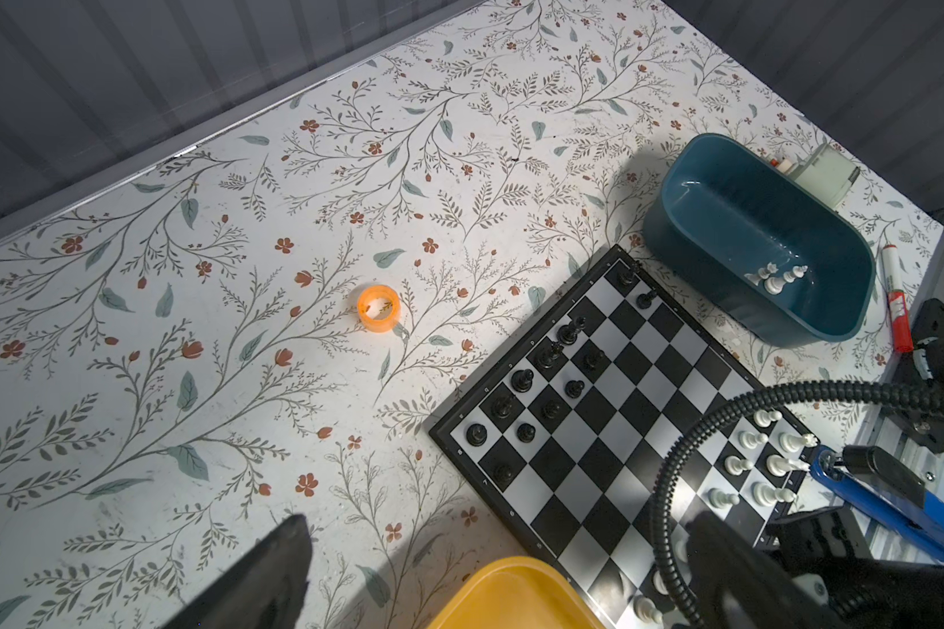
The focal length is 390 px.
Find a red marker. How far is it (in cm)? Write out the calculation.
Location: (889, 258)
Opposite edges: (886, 245), (904, 352)
Size in the image = sqrt((904 - 886)^2 + (352 - 245)^2) = 109 px
Actual size ≈ 14.5 cm
Depth = focal length * actual size / size in the image = 390 * 14.5 / 109 = 51.9 cm
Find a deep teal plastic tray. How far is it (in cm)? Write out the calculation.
Location: (733, 218)
Opposite edges: (720, 307), (807, 192)
Size in the image = sqrt((807 - 720)^2 + (307 - 192)^2) = 144 px
Actual size ≈ 17.1 cm
Depth = focal length * actual size / size in the image = 390 * 17.1 / 144 = 46.3 cm
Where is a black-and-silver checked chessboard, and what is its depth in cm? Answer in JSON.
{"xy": [573, 494], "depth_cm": 33.3}
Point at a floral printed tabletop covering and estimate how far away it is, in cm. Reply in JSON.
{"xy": [180, 398], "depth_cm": 31.9}
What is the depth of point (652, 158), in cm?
51.8
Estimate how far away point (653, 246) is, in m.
0.447
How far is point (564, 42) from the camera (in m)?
0.570
